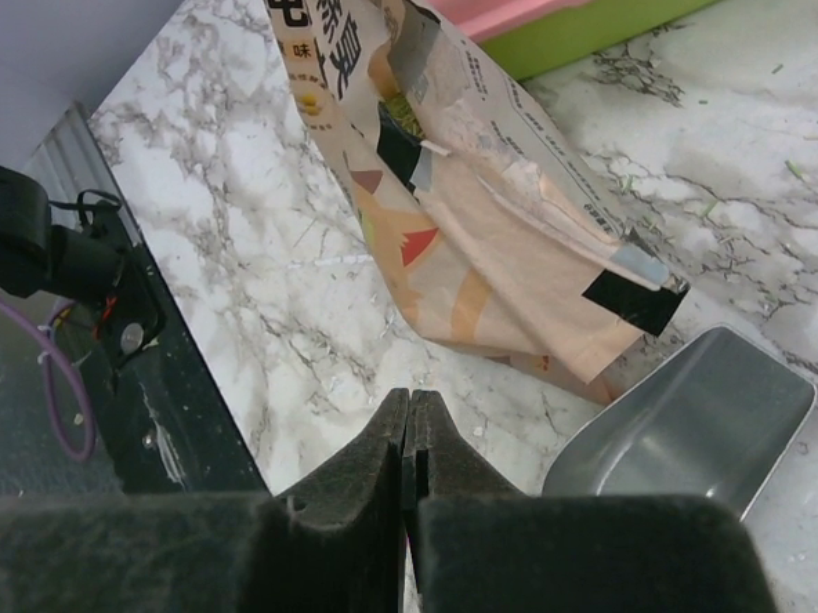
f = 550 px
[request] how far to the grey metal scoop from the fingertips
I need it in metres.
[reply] 0.187 m
